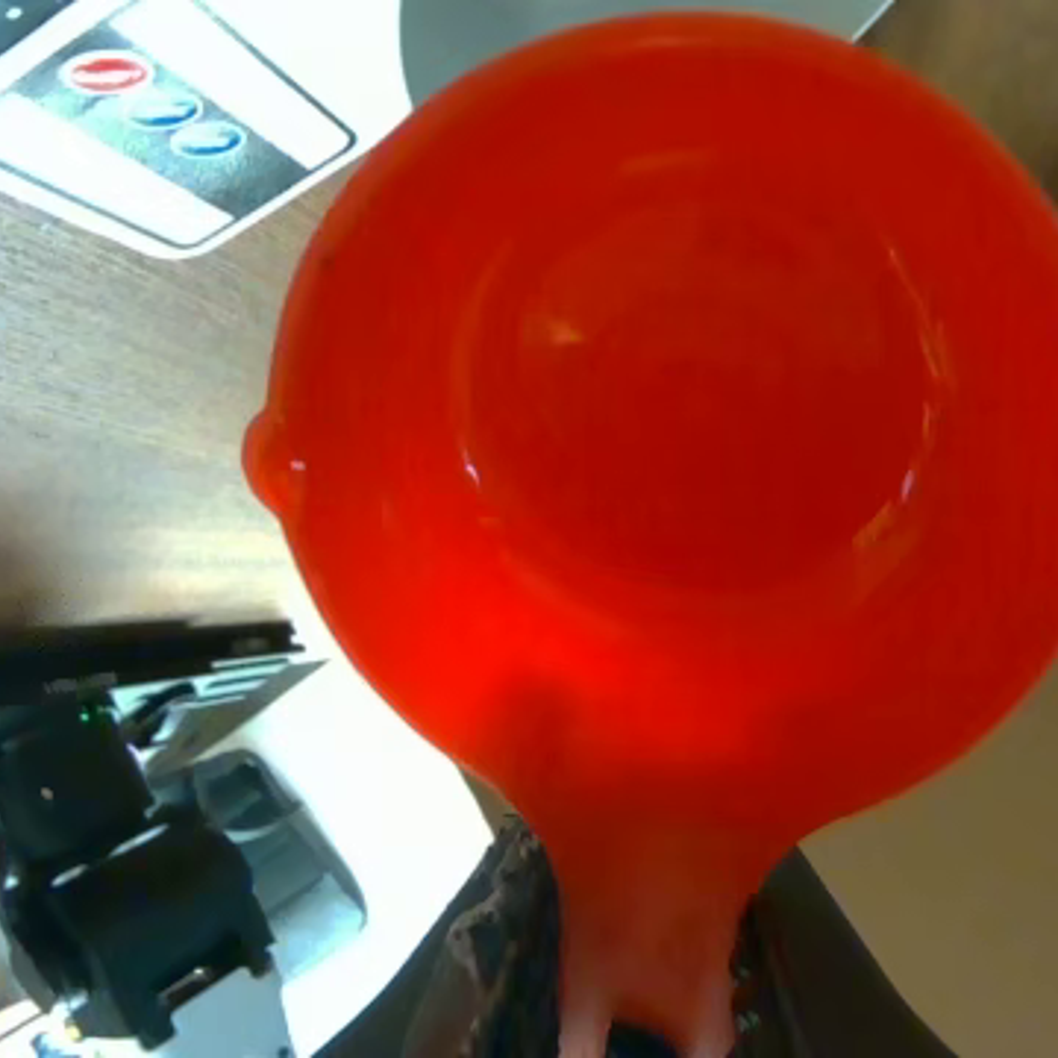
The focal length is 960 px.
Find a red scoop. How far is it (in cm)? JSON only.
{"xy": [686, 436], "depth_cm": 8.9}
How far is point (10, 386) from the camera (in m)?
0.276
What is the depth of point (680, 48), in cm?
7.1
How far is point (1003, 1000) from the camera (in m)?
0.789
